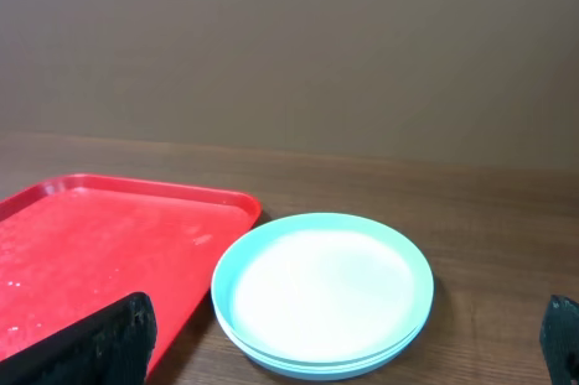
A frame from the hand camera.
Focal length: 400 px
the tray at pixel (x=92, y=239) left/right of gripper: left
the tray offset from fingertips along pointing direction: 10.6 in
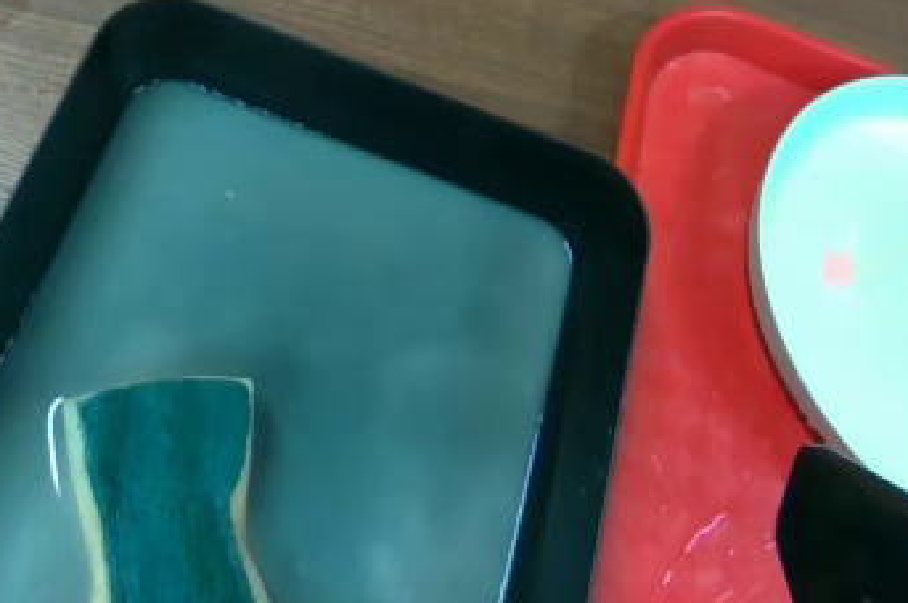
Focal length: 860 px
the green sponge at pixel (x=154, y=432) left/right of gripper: left
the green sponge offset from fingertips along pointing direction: 4.3 in
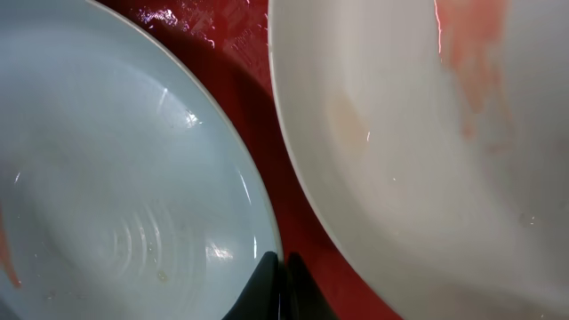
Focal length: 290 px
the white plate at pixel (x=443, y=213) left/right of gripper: right
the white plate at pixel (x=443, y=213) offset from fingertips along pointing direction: 0.2 in
